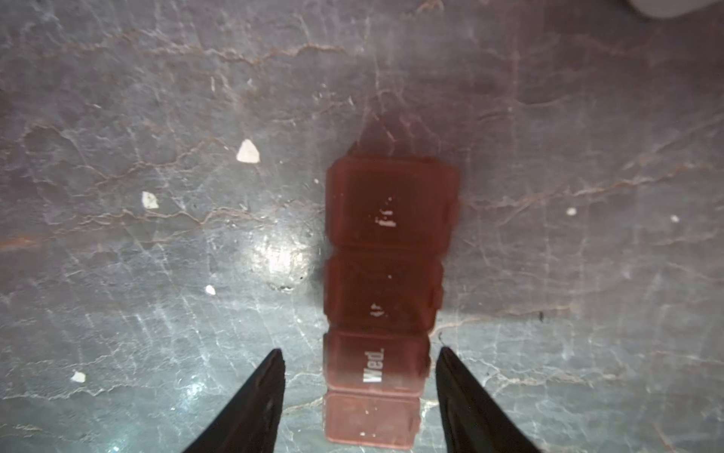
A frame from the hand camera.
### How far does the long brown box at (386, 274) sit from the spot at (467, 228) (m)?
0.041 metres

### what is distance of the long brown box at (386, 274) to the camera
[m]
0.084 metres

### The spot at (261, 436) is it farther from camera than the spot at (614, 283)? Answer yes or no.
no

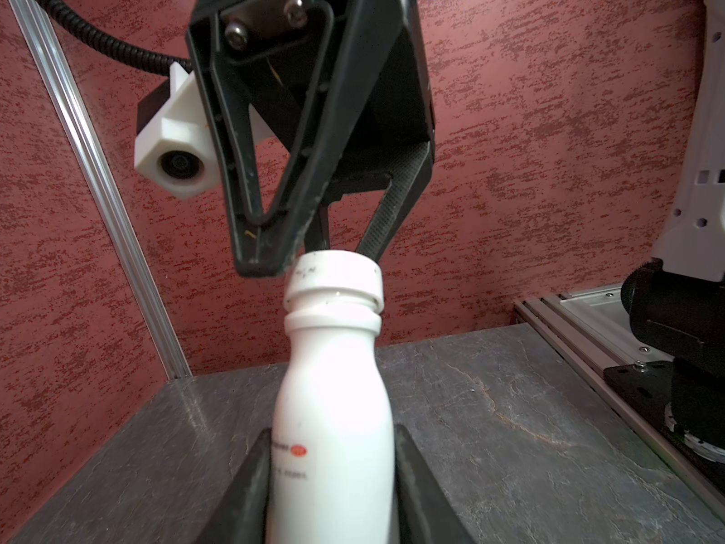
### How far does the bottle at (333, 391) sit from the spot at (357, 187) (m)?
0.095 metres

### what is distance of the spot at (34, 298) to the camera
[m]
0.420 metres

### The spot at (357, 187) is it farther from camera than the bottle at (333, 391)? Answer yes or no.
yes

